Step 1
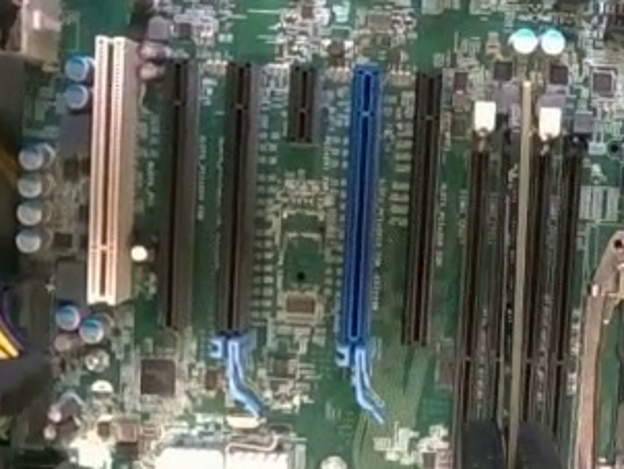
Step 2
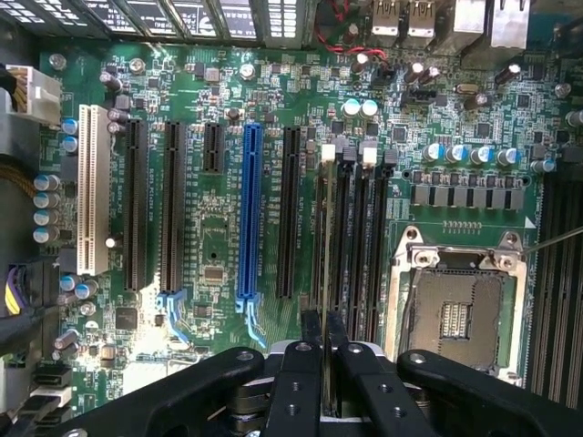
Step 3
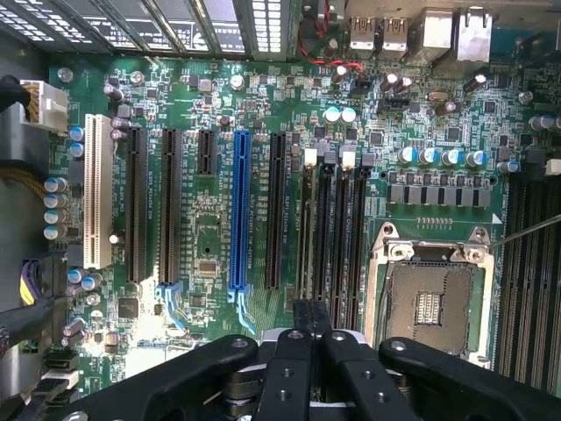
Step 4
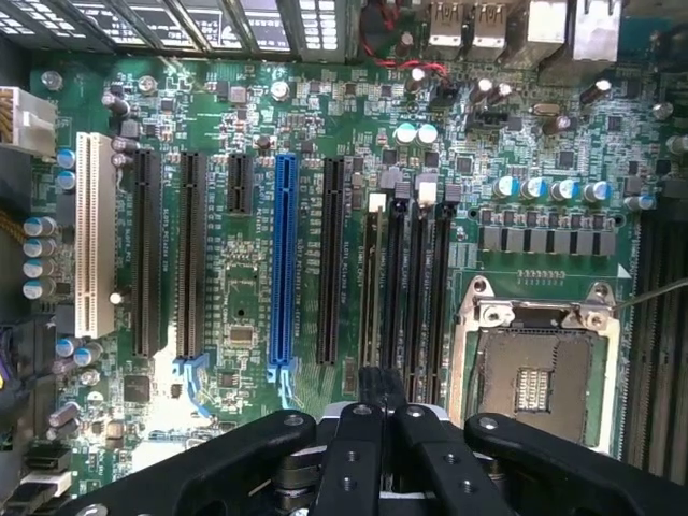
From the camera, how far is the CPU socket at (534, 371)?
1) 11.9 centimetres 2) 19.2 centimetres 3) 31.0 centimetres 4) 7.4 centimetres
2
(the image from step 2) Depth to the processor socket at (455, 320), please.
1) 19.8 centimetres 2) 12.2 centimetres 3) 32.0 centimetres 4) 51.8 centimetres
1
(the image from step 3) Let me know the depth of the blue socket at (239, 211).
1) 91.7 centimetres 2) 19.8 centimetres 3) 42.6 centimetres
2
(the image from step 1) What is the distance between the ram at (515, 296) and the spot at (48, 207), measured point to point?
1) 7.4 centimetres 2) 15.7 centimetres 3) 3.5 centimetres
2
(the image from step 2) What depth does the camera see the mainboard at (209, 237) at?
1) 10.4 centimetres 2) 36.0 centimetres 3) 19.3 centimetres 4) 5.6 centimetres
3
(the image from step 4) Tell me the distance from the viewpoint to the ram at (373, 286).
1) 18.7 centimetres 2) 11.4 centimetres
1
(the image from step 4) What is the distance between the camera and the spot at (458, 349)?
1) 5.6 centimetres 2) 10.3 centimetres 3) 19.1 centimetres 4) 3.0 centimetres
3
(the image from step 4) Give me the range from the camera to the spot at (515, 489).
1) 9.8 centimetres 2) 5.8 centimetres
1
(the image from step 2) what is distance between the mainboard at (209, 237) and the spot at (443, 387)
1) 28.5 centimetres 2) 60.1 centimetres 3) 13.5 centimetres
3
